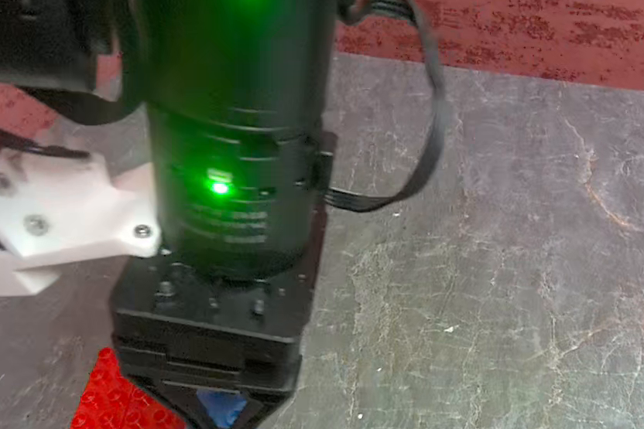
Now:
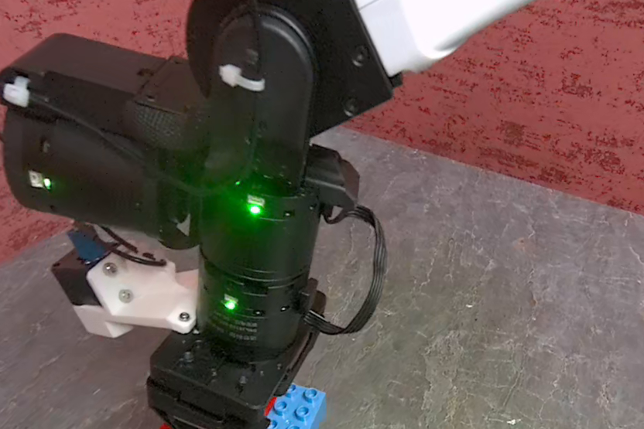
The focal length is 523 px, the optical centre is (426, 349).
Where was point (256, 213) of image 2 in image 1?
moved
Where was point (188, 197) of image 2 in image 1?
moved
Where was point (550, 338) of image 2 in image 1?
[485, 233]
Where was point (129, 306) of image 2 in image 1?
moved
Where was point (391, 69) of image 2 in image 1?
moved
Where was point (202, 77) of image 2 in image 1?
moved
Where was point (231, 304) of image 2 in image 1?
moved
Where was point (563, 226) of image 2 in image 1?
[492, 110]
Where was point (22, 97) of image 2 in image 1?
moved
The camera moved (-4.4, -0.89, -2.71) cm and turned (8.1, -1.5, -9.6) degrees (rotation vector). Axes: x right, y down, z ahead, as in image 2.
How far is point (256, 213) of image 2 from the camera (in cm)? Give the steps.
Match in image 1: it moved, so can't triangulate
Depth by eye ~ 22.9 cm
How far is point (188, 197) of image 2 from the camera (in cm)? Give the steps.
Match in image 1: it moved, so can't triangulate
Depth by eye ~ 23.3 cm
